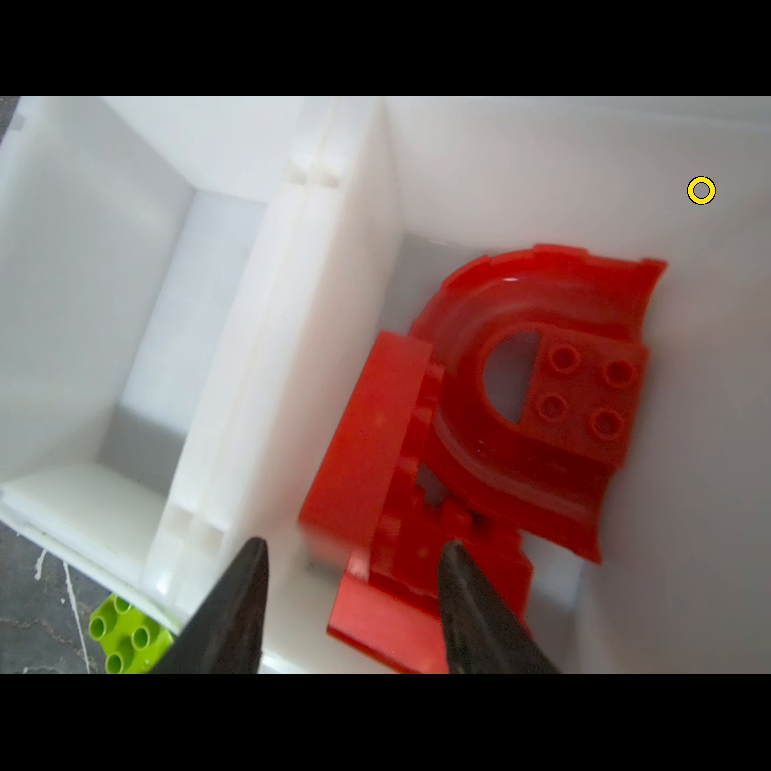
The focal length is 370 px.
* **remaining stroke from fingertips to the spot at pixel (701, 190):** 3.6 cm
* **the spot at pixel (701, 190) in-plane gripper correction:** Right 8.9 cm, up 7.9 cm
